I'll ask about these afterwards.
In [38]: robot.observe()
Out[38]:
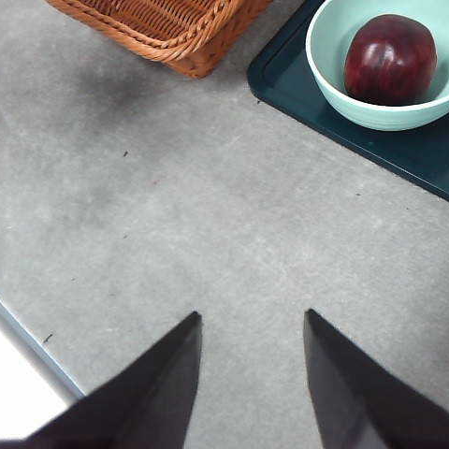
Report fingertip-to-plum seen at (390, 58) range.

About 221 mm

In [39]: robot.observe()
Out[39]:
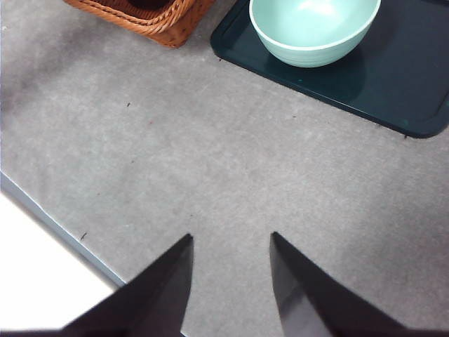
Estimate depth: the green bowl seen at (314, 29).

About 353 mm

